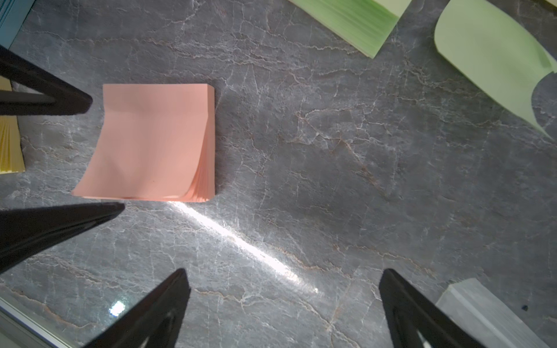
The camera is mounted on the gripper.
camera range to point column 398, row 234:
14.1 cm.
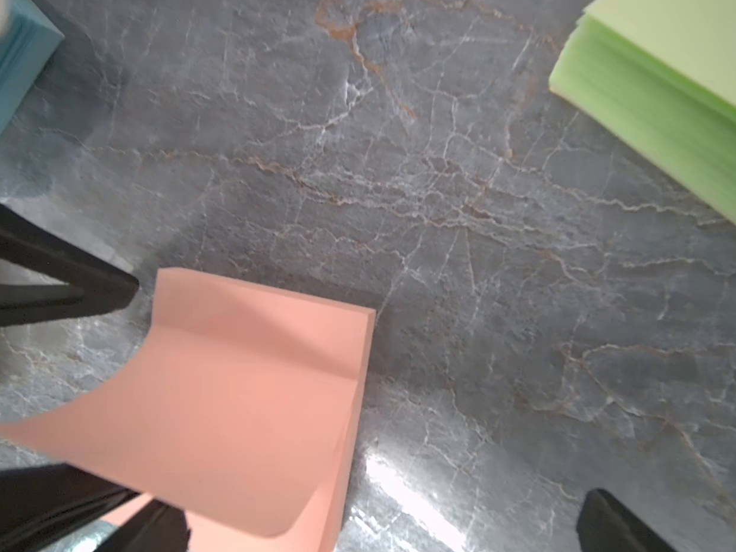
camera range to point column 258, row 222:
14.8 cm.
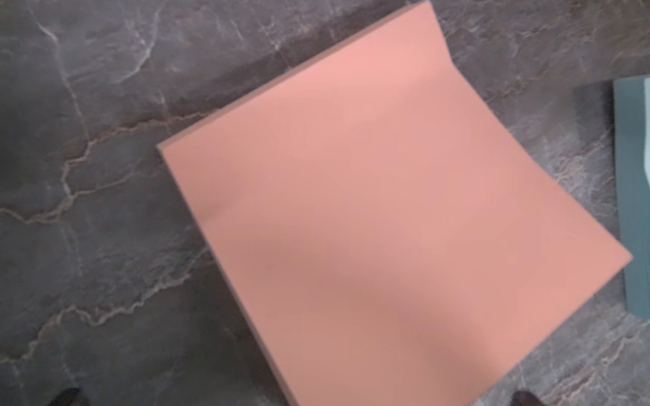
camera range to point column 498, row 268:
11.6 cm.
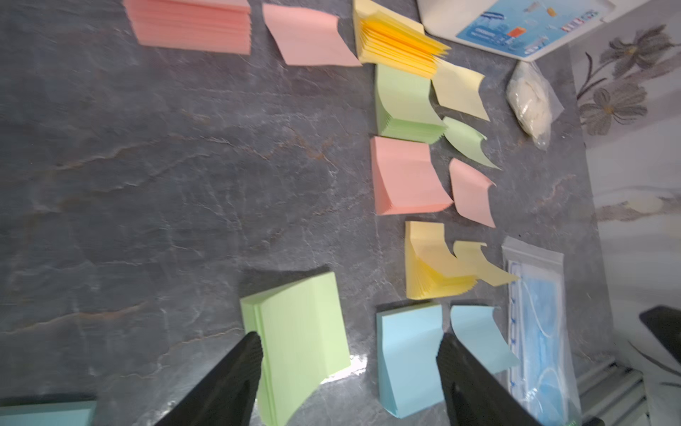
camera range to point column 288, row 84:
21.8 cm.
